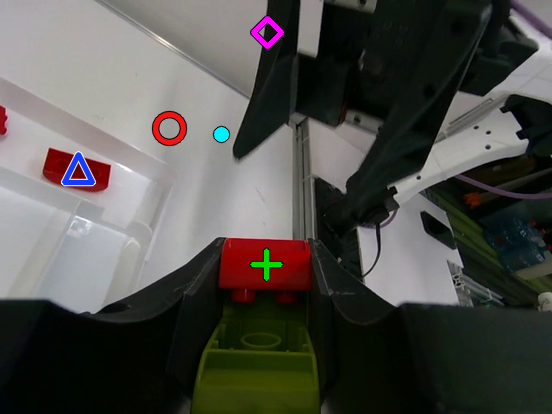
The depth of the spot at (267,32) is 9in.
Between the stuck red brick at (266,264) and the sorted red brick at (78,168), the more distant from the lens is the sorted red brick.
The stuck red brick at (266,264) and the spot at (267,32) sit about 7in from each other.
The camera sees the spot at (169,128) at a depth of 20in.
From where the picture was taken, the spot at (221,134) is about 23in away.
